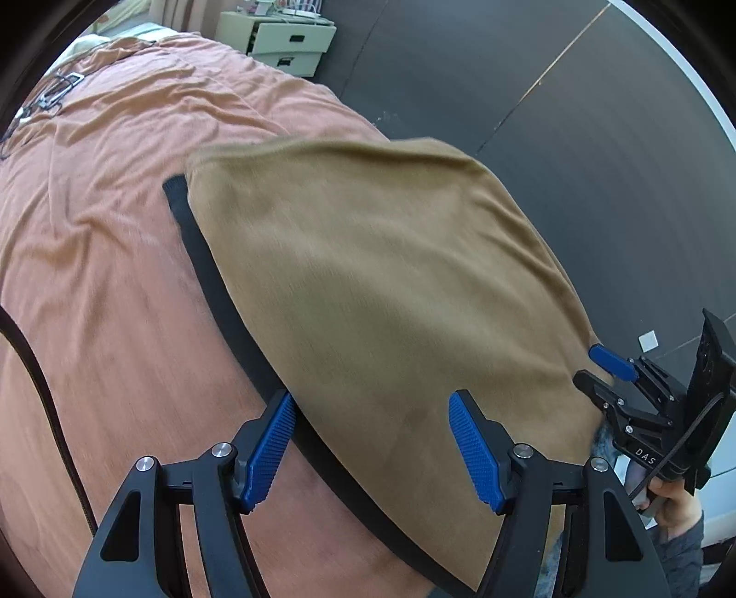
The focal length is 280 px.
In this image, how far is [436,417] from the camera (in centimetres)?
13.0

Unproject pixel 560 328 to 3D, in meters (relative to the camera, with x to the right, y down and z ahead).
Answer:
(0.159, 0.011, 0.198)

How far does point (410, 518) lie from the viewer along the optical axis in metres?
0.113

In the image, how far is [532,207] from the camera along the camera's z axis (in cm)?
88.1

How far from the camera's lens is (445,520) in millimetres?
116

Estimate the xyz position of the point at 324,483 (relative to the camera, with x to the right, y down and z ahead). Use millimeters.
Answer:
(-23, 86, 126)

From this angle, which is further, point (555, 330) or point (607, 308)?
point (607, 308)

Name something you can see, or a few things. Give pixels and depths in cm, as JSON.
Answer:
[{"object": "black waistband", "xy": [216, 295], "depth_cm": 13.6}]

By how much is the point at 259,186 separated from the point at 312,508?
179 millimetres

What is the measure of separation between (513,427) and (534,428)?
21mm

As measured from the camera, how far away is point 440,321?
148mm

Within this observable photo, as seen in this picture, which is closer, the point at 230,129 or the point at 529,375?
the point at 529,375

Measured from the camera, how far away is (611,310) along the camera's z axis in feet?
2.774

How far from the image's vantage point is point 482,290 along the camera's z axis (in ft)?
0.573

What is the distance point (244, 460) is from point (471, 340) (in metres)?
0.127

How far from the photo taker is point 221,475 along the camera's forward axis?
2.38 inches

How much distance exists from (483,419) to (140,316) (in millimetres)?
173
